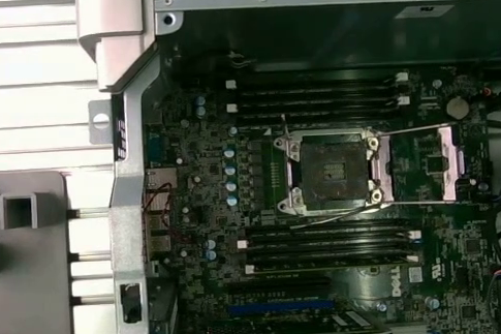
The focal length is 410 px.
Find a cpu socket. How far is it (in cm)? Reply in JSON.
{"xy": [337, 171], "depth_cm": 36.0}
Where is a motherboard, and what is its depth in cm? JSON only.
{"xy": [316, 204], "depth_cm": 35.9}
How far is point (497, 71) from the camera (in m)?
0.378
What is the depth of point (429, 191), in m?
0.363
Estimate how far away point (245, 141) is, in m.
0.361
